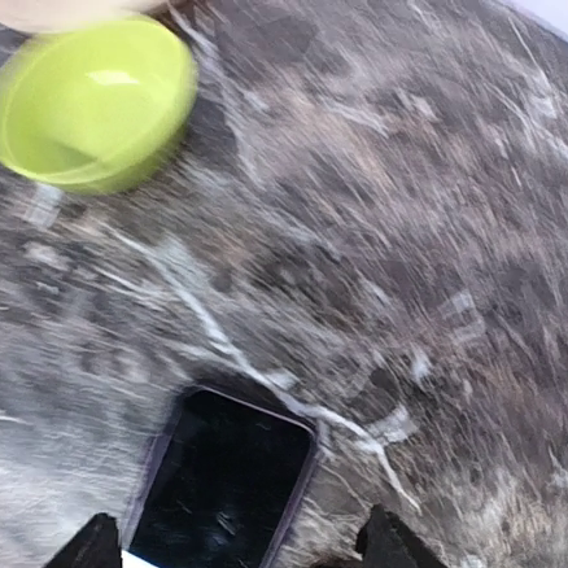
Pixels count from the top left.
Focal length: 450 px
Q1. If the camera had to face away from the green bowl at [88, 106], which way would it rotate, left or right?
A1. right

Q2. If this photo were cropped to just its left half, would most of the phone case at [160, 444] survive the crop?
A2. yes

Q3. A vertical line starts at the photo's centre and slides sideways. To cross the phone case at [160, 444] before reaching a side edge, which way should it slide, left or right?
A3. left

